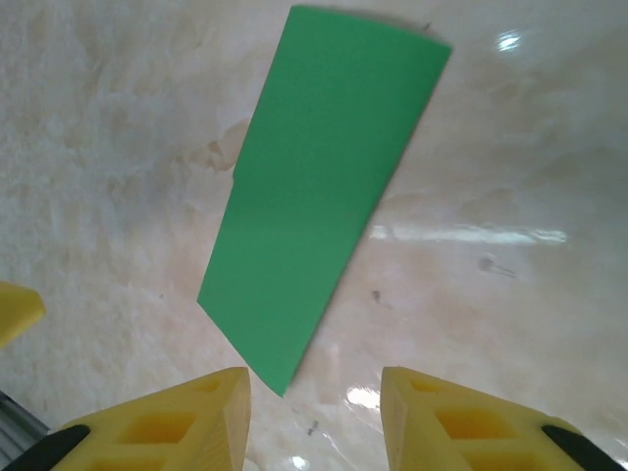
Input: lateral offset of the green paper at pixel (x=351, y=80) from the end effector's fingertips.
Output: 0.018 m to the right
Input: In the wrist-mounted camera's picture, how far above or below the tool's aim does the green paper appear?
Output: 0.061 m up
Input: What advance is still needed to bring the fingertips level with the green paper?
Output: 0.128 m
